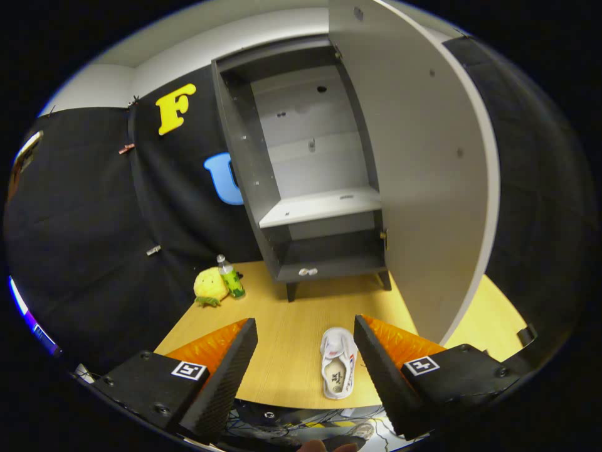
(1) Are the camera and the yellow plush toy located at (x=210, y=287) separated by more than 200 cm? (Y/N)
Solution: N
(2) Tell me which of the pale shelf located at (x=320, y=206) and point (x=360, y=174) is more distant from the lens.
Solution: point (x=360, y=174)
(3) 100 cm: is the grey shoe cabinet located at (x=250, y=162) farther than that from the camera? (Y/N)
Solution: N
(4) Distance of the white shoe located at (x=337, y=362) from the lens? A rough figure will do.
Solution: 35 cm
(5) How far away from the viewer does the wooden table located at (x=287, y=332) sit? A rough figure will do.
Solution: 53 cm
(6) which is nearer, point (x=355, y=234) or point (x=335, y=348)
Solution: point (x=335, y=348)
